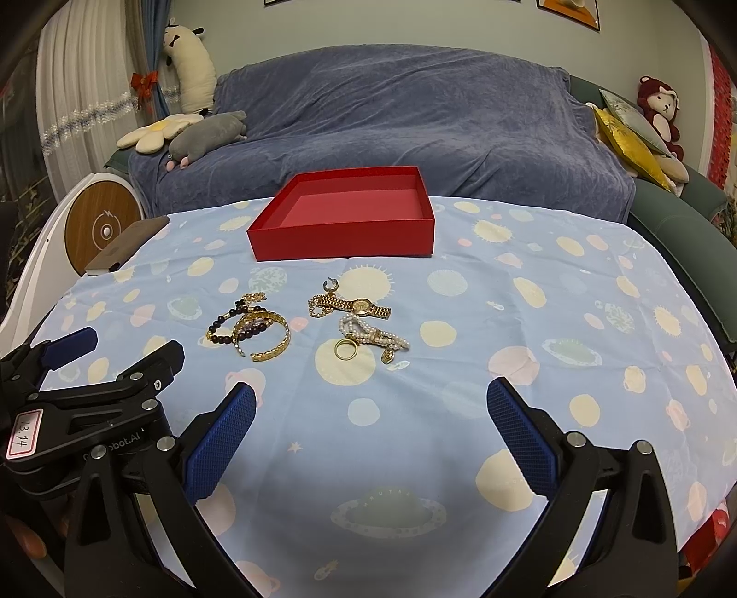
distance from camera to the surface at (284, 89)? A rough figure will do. The camera is 47 inches from the surface at (284, 89).
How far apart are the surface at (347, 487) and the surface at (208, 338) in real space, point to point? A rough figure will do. Straight line: 8 inches.
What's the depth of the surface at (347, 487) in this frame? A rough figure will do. Its depth is about 6 inches.
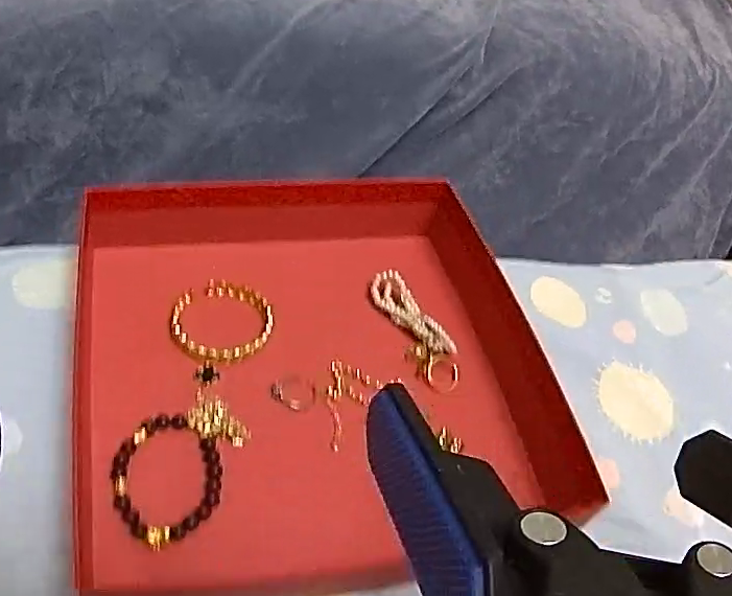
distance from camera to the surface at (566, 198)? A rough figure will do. The camera is 37 inches from the surface at (566, 198).
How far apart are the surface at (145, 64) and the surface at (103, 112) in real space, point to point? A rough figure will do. Straight line: 3 inches.
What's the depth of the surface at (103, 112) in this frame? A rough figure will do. Its depth is about 28 inches.
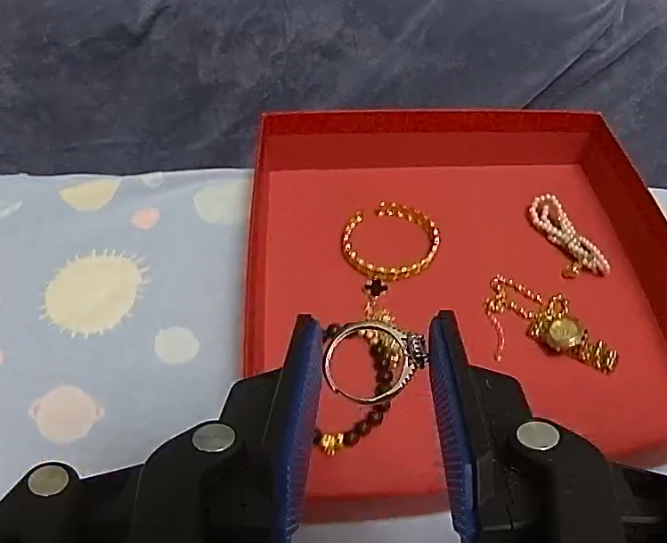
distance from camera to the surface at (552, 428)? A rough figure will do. The camera is 3 inches from the surface at (552, 428).
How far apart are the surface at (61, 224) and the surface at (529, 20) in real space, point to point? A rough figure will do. Straight line: 25 inches.
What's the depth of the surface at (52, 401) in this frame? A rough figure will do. Its depth is about 10 inches.
